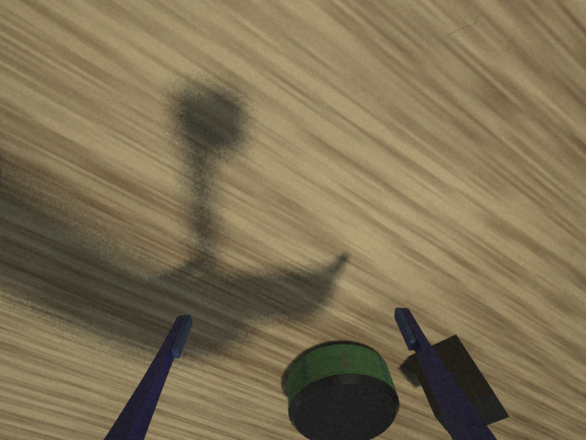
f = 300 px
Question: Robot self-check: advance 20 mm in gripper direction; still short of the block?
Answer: yes

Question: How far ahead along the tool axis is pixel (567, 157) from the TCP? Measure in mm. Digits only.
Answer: 69

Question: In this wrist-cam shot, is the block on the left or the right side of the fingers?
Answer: right

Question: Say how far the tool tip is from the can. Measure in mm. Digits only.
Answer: 117

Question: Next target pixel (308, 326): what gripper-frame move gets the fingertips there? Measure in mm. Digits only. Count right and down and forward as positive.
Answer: (13, 76, 69)

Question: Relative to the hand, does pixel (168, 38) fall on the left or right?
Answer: left

